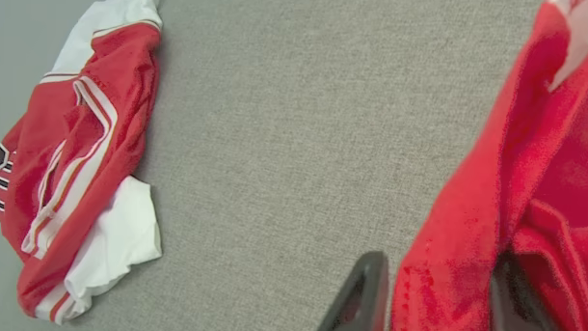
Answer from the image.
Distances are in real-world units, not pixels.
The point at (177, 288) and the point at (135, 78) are 181 millimeters apart.
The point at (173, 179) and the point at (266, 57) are 99 millimeters apart.
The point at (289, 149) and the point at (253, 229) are 47 millimeters apart.
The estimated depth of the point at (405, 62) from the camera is 241 millimeters.
